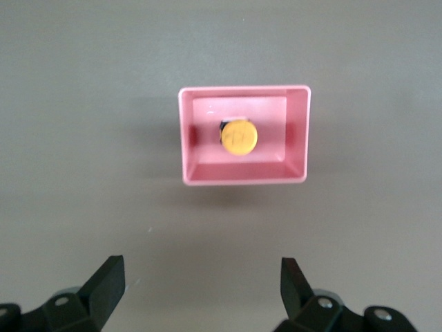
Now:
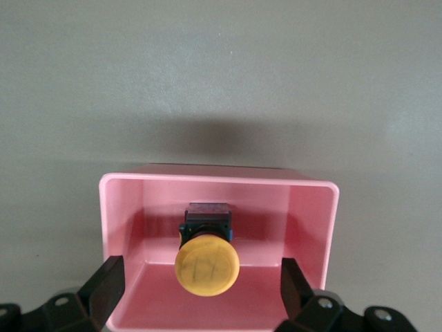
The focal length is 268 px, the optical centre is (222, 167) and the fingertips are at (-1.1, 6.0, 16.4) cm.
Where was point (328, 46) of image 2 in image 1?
[305, 10]
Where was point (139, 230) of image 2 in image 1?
[193, 139]
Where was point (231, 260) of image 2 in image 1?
[252, 131]
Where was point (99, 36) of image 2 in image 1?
[160, 15]
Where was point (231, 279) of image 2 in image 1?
[253, 143]
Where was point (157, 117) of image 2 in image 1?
[199, 66]
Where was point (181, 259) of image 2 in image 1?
[225, 132]
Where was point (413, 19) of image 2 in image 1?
out of view
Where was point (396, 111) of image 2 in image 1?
[352, 51]
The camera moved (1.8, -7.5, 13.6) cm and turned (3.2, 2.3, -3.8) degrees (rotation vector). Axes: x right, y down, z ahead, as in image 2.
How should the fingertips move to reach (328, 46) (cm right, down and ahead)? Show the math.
Match in image 1: (305, 10)
Lens distortion: small
Without the rotation = (305, 10) rotated by (-3.2, -2.3, 3.8) degrees = (300, 36)
Parallax in x = 300 - 328 = -28 px
Pixels from centre = 300 - 222 = 78 px
Depth = (focal length × move right - pixels from centre × move ahead) / parallax = (268 × 1.8 - 78 × 13.6) / (-28) = (482.4 - 1060.8) / (-28) = -578.4 / (-28) = 20.7 cm
Right of the camera = (x - centre x) × depth / focal length = (328 - 222) × 20.7 / 268 = 8.2 cm
Down from the camera = (y - centre y) × depth / focal length = (46 - 167) × 20.7 / 268 = -9.3 cm
From the fingertips = (right, down, depth) - fingertips = (8.2, -9.3, 20.7) - (-1.1, 6.0, 16.4) = (9.3, -15.3, 4.3) cm
Is that point where the fingertips would close? no
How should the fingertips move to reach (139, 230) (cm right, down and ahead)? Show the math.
Match in image 1: (193, 139)
Lens distortion: small
Without the rotation = (193, 139) rotated by (-3.2, -2.3, 3.8) degrees = (184, 152)
Parallax in y = 152 - 230 = -78 px
Pixels from centre = 152 - 167 = -15 px
Depth = (focal length × move down - pixels from centre × move ahead) / parallax = (268 × (-7.5) - (-15) × 13.6) / (-78) = (-2010 - (-204)) / (-78) = -1806 / (-78) = 23.2 cm
Right of the camera = (x - centre x) × depth / focal length = (139 - 222) × 23.2 / 268 = -7.2 cm
Down from the camera = (y - centre y) × depth / focal length = (230 - 167) × 23.2 / 268 = 5.5 cm
From the fingertips = (right, down, depth) - fingertips = (-7.2, 5.5, 23.2) - (-1.1, 6.0, 16.4) = (-6.1, -0.5, 6.8) cm
Is that point where the fingertips would close? no
